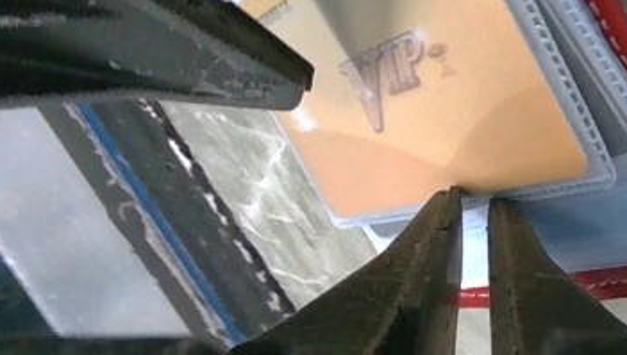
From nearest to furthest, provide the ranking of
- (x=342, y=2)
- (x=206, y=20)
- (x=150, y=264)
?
(x=206, y=20)
(x=342, y=2)
(x=150, y=264)

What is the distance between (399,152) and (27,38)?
0.07 metres

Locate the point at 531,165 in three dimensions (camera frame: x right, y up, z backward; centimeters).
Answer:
(3.8, 0.2, -13.4)

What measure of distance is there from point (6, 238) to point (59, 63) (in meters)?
0.60

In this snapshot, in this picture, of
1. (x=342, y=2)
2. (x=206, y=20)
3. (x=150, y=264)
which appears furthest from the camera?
(x=150, y=264)

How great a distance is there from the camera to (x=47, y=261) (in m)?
0.61

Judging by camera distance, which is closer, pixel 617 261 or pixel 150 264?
pixel 617 261

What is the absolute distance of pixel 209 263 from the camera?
1.083ft

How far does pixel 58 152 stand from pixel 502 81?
1.049 ft

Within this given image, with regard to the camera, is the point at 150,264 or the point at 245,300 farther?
the point at 150,264

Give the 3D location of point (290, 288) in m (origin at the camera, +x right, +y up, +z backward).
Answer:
(-0.006, -0.037, -0.279)

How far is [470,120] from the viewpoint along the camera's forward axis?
0.14 m

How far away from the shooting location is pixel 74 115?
0.35 m

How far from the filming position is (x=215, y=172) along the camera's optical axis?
27.6cm

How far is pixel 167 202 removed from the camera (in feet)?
1.09

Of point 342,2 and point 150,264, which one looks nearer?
point 342,2

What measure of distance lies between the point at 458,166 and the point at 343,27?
35 millimetres

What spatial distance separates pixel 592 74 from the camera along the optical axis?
11.7cm

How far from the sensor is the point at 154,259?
0.37 meters

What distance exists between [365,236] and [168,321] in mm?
228

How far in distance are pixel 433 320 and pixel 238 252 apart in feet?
0.68

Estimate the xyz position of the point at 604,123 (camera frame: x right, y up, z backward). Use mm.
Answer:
(47, 8, -119)

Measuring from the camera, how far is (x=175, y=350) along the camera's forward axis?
36mm
